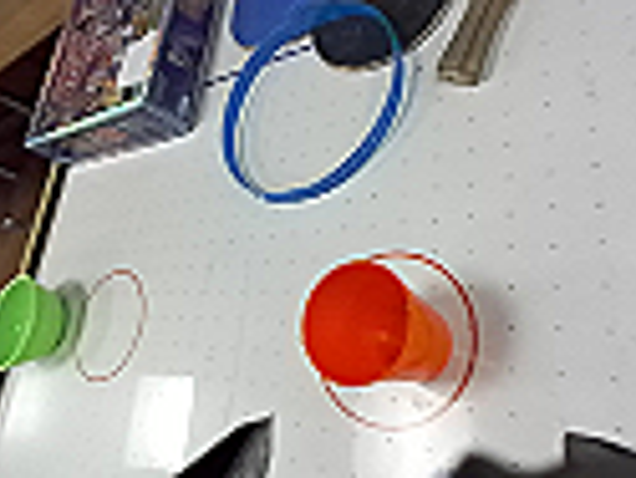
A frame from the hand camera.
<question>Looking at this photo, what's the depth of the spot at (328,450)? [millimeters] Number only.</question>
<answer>322</answer>
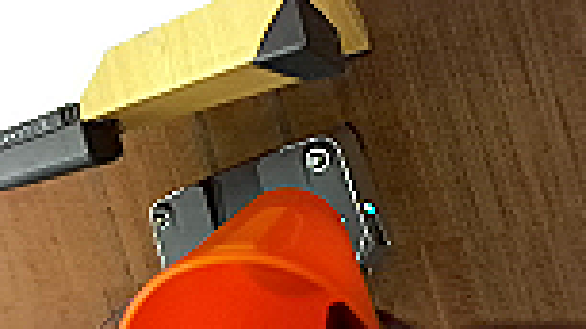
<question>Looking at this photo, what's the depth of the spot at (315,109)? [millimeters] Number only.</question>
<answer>1102</answer>
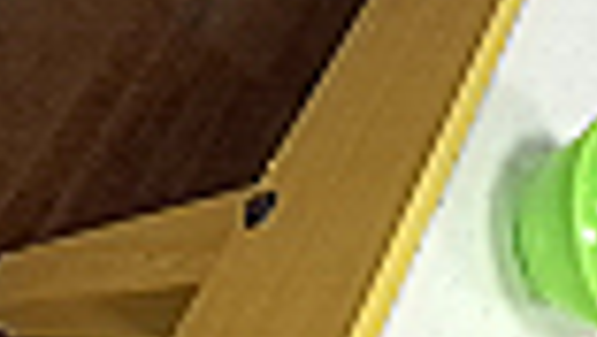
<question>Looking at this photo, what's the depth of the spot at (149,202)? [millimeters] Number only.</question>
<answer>1074</answer>
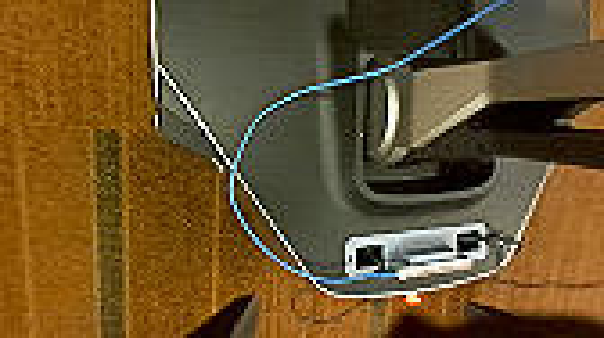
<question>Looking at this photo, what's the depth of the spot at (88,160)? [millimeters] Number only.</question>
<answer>626</answer>
